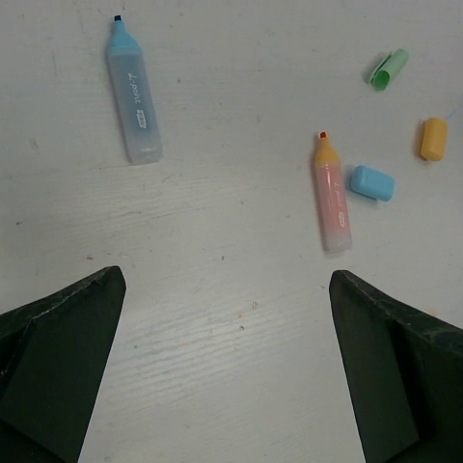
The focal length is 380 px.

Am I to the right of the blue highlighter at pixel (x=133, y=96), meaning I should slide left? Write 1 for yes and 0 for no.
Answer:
1
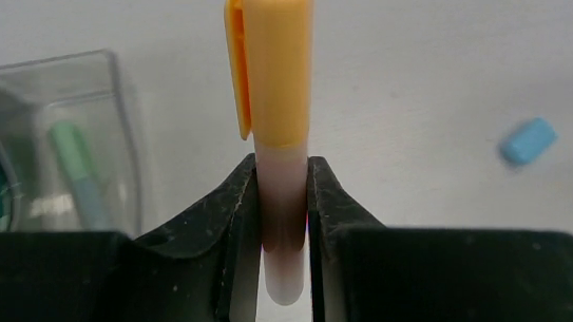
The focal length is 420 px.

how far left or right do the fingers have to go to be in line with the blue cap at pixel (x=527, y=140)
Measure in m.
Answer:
right 0.186
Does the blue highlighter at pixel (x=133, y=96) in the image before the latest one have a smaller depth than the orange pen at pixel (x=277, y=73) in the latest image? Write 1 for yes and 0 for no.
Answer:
0
